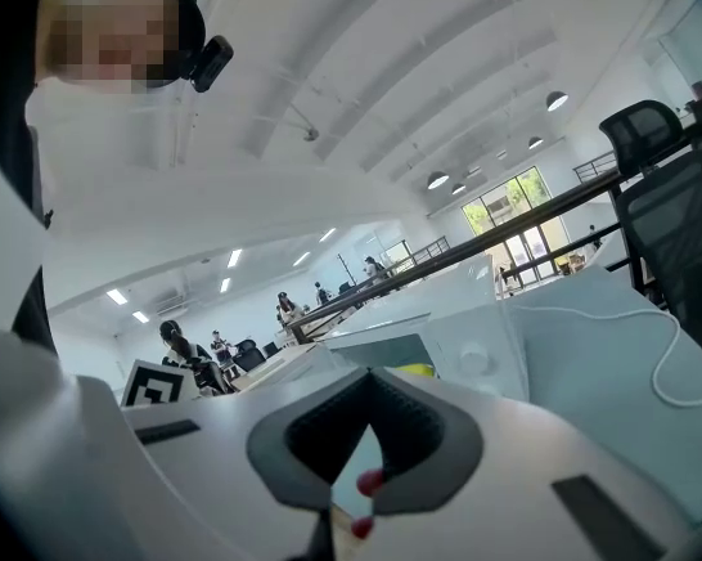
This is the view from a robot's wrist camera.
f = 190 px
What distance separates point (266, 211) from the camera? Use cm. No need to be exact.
265 centimetres

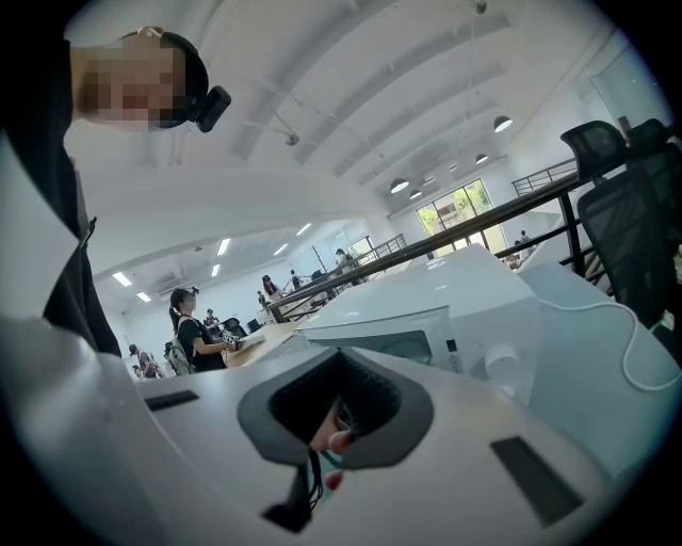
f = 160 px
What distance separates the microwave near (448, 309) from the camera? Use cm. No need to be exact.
18 centimetres

